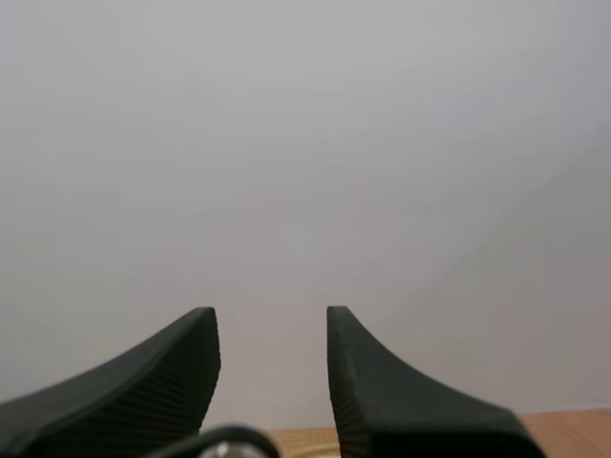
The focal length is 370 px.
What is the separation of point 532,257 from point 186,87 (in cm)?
41.2

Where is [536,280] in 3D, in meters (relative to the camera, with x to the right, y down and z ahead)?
(0.249, 0.058, 0.410)

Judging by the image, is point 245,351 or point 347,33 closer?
point 347,33

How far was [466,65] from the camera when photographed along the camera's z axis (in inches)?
14.36

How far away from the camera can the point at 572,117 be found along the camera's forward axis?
0.377m

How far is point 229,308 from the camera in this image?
426mm

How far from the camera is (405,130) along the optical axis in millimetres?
380

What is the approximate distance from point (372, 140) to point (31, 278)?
16.49 inches

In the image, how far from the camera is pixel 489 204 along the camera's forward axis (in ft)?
1.301

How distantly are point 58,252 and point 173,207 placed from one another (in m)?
0.148

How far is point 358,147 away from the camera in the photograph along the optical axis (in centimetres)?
38.4

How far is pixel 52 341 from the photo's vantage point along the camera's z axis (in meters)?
0.444

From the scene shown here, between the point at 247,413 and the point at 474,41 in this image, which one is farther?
the point at 247,413

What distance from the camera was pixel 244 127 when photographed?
386mm

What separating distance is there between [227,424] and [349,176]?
0.306m

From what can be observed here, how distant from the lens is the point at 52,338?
443 millimetres

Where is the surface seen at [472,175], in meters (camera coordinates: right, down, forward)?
(0.169, -0.056, 0.391)

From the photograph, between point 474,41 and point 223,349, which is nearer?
point 474,41

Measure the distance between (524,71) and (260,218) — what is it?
0.307 meters

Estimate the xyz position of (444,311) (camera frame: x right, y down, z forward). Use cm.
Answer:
(14.9, 9.4, 41.8)

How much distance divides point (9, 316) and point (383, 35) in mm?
528
